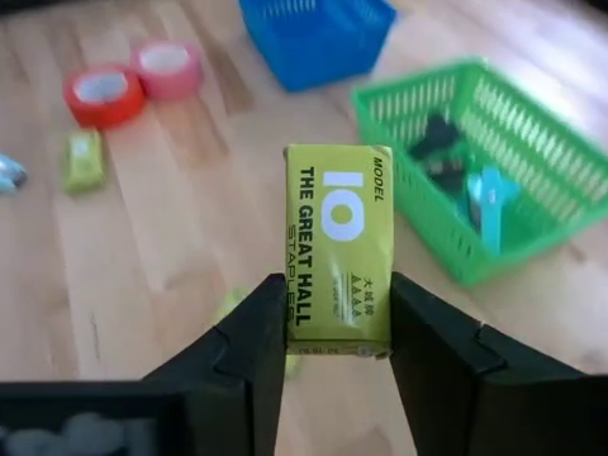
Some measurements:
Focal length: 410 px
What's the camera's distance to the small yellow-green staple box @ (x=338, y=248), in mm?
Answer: 99 mm
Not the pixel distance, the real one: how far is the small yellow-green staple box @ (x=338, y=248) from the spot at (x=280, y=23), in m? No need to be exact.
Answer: 0.41 m
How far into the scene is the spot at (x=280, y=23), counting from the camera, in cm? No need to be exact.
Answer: 44 cm
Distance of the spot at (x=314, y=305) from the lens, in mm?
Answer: 95 mm
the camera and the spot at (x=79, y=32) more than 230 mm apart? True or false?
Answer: true
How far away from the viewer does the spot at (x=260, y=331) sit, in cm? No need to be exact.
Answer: 7 cm
